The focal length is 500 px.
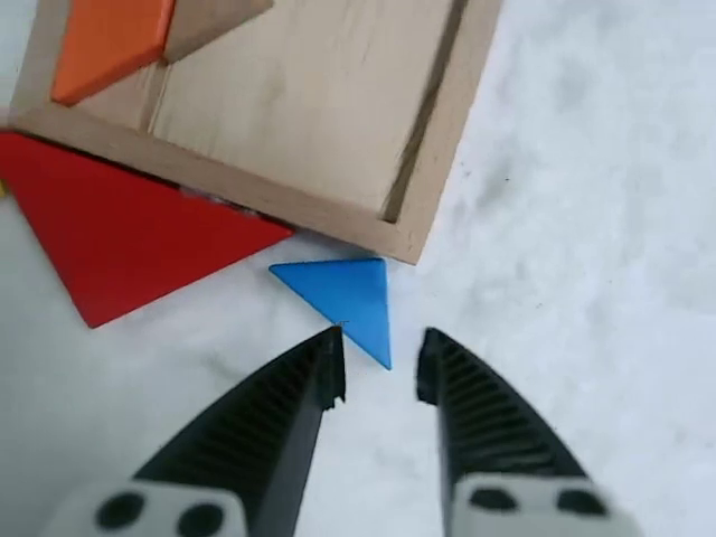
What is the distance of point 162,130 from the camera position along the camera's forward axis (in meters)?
0.145

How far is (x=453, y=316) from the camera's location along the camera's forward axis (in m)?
0.157

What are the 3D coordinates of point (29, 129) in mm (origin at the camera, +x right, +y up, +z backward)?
(-96, 39, -142)

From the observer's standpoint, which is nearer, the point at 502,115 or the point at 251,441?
the point at 251,441

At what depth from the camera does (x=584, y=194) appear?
0.501 feet

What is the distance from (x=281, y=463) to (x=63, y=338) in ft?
0.345

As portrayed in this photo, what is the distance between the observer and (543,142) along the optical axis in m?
0.150

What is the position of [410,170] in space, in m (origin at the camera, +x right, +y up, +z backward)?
(0.012, 0.029, -0.149)

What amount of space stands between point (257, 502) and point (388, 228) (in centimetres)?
8.8

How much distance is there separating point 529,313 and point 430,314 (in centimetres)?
3.1

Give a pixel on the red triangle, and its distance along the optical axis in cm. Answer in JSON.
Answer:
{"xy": [118, 235], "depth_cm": 14.5}

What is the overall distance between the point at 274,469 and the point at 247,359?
78mm

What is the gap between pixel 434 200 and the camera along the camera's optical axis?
0.147m

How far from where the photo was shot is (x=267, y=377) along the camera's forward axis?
10.8cm

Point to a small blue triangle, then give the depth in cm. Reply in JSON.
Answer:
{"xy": [349, 298], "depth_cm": 15.2}

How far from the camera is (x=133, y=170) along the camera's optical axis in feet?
0.479

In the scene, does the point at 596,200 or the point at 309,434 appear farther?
the point at 596,200

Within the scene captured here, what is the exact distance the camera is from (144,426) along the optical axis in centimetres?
16.0
